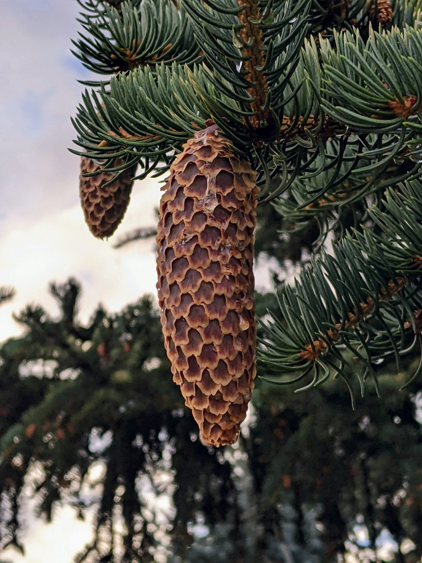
1. Relative to the camera, is pixel (93, 130) farther off than the small pine cone at (209, 283)?
yep
2. Give the depth of pixel (205, 327) relative to the camera. Round it. Say it as you would aloud.
thirty-five centimetres
3. How far does the camera sit from pixel (247, 127)? Round it. Say it as you would aloud.
thirty-seven centimetres
4. Pixel (222, 273) is how far from the camera? Round it. Say it as you would aloud.
thirty-five centimetres
5. How far is pixel (247, 127) located from the small pine cone at (209, 283)? Round it. Say it as you would aloud.
seven centimetres
6. Can you estimate how far pixel (222, 273) is from pixel (93, 130)? Round it. Say it as you would aloud.
thirteen centimetres
